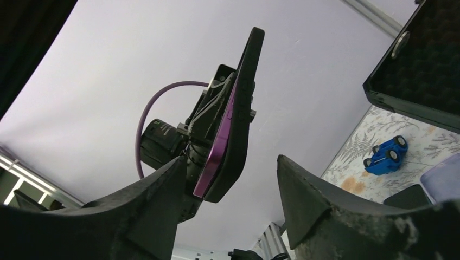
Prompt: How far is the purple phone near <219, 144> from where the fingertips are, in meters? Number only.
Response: 0.019

